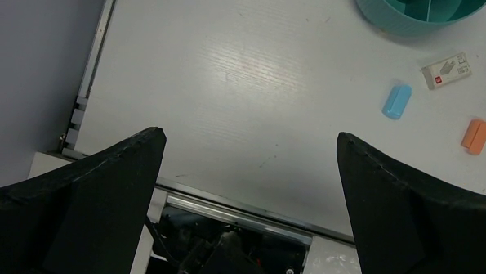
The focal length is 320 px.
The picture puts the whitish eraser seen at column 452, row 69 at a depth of 41.1 cm.
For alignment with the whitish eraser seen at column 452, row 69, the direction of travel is right.
